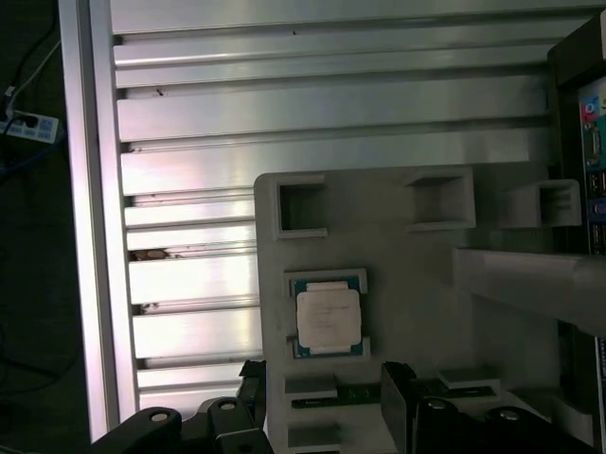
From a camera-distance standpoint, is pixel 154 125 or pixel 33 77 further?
pixel 33 77

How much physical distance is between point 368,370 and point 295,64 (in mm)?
229

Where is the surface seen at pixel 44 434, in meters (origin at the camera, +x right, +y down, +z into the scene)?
(-0.757, 0.594, 1.083)

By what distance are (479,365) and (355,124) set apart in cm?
19.9

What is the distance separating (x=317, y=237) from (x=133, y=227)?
13.4 cm

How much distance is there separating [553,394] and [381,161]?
0.21 metres

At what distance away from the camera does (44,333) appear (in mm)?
1077

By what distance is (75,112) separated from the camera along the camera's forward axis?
26.9 cm

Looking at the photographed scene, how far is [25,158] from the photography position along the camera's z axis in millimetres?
1053

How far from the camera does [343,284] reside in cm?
25.5

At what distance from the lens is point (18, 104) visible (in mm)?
1063

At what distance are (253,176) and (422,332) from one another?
0.17 m

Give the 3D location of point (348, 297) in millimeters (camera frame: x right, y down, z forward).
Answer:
(31, 45, 254)

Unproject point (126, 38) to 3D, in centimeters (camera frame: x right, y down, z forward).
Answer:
(-12.9, -14.2, 27.2)

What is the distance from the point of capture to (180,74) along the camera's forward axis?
27.3 centimetres

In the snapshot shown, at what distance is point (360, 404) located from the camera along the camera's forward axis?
0.803ft

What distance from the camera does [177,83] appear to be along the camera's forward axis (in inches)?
10.74

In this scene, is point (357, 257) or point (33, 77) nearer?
point (357, 257)

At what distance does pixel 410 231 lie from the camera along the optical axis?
0.881ft

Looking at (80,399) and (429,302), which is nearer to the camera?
(429,302)

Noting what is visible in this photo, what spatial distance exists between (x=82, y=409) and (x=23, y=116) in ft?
2.81
